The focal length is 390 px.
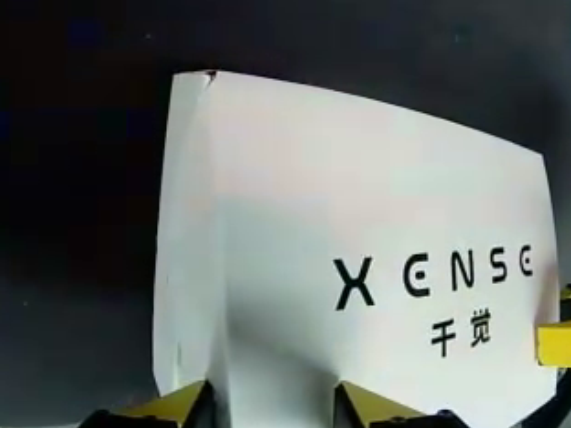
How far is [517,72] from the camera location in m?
0.211

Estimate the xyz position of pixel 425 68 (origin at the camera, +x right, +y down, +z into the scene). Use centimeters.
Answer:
(7.2, -7.6, 18.1)

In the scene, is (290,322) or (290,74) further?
(290,74)

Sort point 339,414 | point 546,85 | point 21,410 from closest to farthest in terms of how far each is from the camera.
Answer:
point 339,414 → point 21,410 → point 546,85

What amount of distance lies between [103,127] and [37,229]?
1.95 inches

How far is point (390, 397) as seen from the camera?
0.373ft

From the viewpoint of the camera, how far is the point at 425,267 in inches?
4.95

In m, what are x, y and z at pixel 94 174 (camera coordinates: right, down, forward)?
(-0.074, -0.016, 0.136)

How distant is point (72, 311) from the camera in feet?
0.491

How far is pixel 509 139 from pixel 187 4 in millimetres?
214

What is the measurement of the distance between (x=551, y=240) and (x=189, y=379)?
0.186 m

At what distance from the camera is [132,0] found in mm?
119

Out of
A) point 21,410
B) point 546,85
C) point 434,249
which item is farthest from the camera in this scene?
point 546,85

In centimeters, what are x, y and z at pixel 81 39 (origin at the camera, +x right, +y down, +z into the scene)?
(-7.3, -6.5, 11.7)

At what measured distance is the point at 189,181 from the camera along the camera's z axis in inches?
4.39

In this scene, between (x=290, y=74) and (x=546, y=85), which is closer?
(x=290, y=74)

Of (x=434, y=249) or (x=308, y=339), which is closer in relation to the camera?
(x=308, y=339)

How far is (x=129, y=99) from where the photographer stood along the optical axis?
0.133 m

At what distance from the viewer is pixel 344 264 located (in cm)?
11.1

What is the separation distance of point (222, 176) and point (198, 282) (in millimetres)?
32

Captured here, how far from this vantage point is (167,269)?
131 mm

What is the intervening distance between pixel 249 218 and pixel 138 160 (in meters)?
0.067

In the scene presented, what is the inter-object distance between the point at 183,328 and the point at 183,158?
5.4cm
